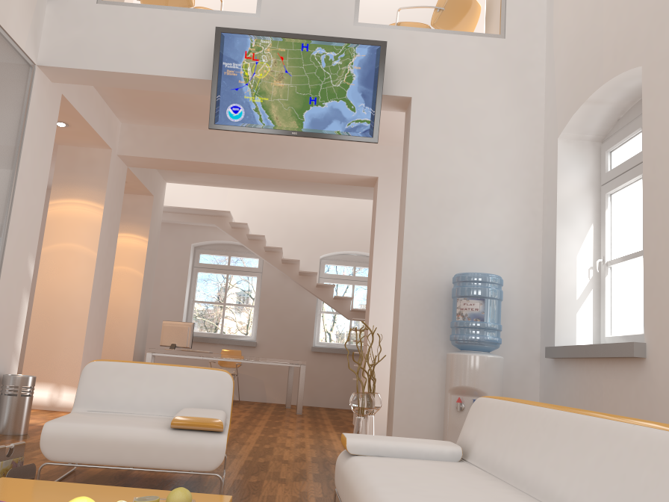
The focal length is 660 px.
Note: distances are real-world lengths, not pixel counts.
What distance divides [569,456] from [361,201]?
997cm

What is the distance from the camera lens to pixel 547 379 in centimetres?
505

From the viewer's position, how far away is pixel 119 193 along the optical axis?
8109 millimetres

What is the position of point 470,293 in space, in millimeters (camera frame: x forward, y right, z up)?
(4874, 994, -307)

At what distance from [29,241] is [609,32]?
15.8 ft

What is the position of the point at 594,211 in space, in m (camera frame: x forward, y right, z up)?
(5.14, 2.00, 0.31)

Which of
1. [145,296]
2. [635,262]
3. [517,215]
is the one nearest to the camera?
[635,262]

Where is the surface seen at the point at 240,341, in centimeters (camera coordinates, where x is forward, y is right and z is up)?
(1137, -161, -156)

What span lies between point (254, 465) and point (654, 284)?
2845 millimetres

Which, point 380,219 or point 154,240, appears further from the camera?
point 154,240

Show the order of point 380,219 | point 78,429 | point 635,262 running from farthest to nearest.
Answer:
point 380,219, point 635,262, point 78,429

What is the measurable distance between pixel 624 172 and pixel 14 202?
468 cm

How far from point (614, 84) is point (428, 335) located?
7.36ft

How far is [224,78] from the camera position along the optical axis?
5.32 m

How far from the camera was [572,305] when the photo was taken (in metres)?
5.01

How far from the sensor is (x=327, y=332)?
537 inches

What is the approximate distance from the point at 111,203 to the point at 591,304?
5451 mm

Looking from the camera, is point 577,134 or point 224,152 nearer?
point 577,134

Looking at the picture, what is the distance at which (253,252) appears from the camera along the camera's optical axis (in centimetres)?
1124

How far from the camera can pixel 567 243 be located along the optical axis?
5.09 m

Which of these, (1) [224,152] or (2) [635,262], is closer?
(2) [635,262]

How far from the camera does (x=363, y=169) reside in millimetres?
7972

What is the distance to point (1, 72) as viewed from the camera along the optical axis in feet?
16.1
